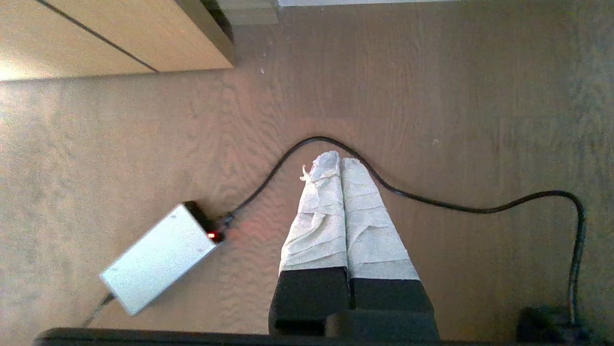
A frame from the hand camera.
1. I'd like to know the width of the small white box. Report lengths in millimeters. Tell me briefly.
The estimated width of the small white box is 99 mm.
